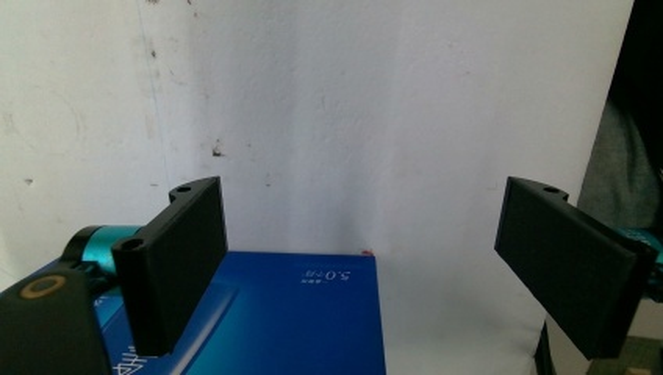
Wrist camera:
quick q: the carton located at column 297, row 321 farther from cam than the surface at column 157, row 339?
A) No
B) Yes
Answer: B
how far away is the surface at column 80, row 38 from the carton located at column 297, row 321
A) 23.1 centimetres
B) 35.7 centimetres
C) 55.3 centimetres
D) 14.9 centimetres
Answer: A
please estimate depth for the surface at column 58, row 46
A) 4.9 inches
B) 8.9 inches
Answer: B
